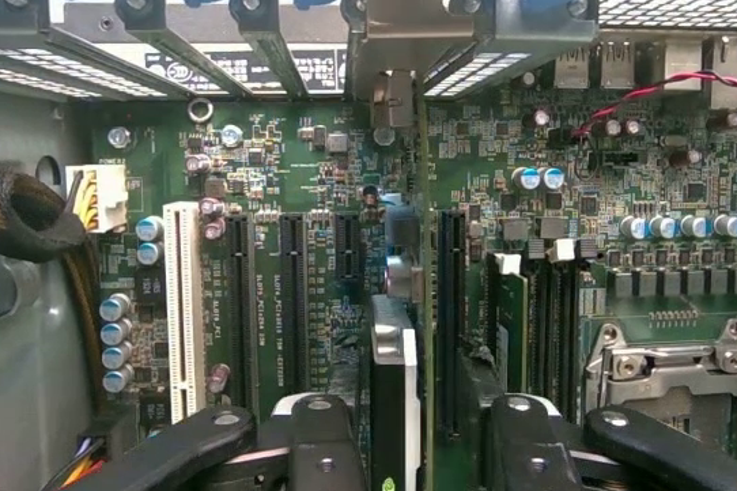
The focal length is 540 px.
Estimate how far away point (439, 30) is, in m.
0.099
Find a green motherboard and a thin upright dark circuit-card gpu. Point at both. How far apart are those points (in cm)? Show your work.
Green motherboard: pixel (603, 177), depth ≈ 21.7 cm
Thin upright dark circuit-card gpu: pixel (393, 410), depth ≈ 13.0 cm
Difference across the image ≈ 10.5 cm
Depth difference = 21.7 - 13.0 = 8.7 cm
Distance = √(difference across the image² + depth difference²) = √(10.5² + 8.7²) = 13.6 cm
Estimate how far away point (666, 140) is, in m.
0.216
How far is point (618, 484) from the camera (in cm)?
9.1
